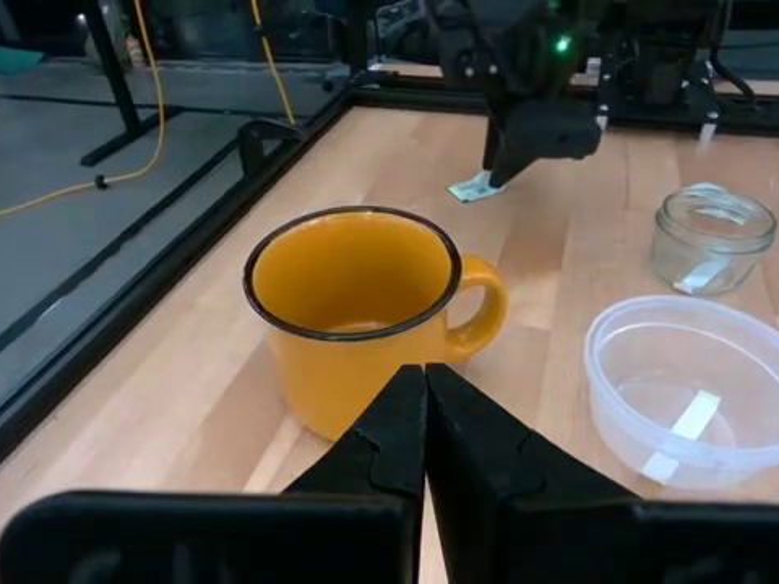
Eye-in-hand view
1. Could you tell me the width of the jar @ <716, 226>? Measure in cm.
7.1 centimeters.
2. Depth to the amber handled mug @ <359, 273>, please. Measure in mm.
324 millimeters.
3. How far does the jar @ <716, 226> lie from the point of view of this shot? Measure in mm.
377 millimeters.
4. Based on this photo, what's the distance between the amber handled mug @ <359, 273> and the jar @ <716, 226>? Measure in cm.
26.6 centimeters.
